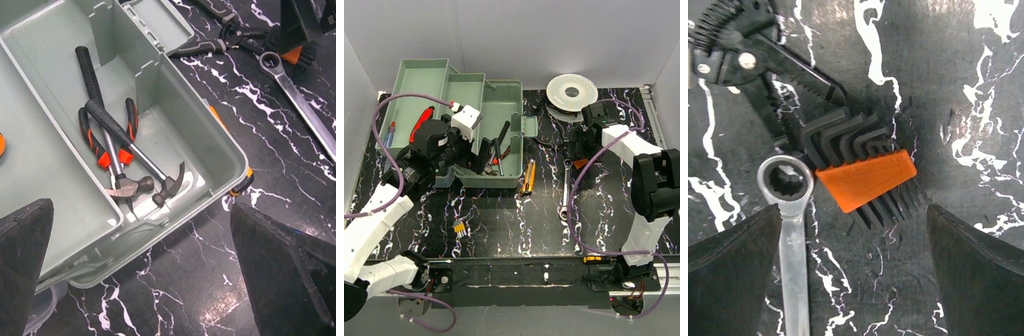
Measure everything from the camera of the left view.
Prompt: Align with the toolbox located at [28, 84]: left or right?
Response: left

Prompt: The toolbox located at [28, 84] — how far ahead of the fingertips along the approach axis in millimeters? Number only.
Response: 151

